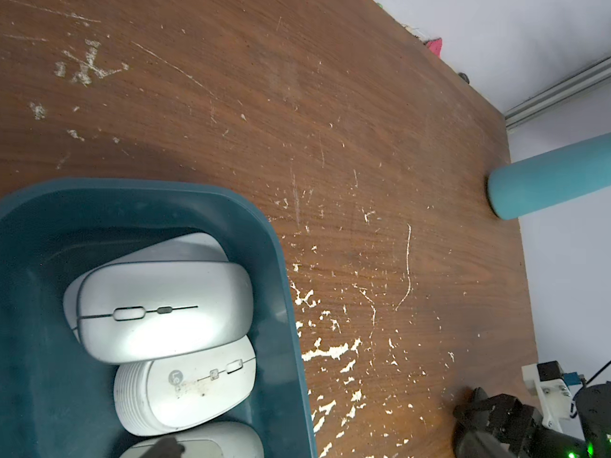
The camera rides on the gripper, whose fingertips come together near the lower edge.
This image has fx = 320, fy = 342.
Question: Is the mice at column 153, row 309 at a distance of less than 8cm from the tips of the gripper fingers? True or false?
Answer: False

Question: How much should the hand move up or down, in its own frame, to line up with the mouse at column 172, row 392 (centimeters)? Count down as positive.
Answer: 6.9

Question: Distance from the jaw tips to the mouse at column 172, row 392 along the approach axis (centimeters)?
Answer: 8.8

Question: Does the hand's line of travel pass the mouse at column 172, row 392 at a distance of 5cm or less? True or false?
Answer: False

